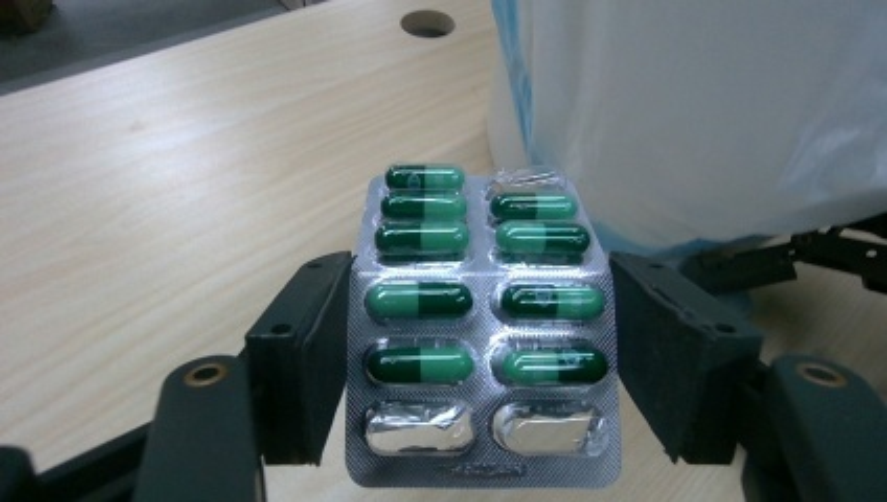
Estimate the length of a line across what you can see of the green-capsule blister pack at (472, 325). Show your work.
Real size ≈ 5.4 cm
Endpoints: (350, 325), (613, 325)
Size in pixels = 613 − 350 = 263 px
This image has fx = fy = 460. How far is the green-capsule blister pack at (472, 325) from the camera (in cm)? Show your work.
Depth = focal length × real size ÷ size in pixels = 460 × 5.4 ÷ 263 = 9.4 cm
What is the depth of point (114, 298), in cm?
23.5
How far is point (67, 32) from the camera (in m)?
1.450
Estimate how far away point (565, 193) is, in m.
0.121
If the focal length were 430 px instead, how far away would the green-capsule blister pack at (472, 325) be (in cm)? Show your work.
Depth = focal length × real size ÷ size in pixels = 430 × 5.4 ÷ 263 = 8.8 cm
